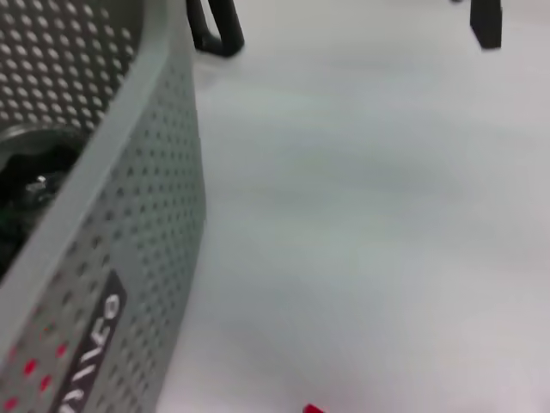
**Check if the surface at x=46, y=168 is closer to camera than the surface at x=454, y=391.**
Nope.

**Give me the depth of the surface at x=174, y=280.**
~25.3 centimetres.

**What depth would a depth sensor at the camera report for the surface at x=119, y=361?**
~19.4 centimetres.

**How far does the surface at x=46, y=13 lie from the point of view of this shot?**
~29.0 centimetres.

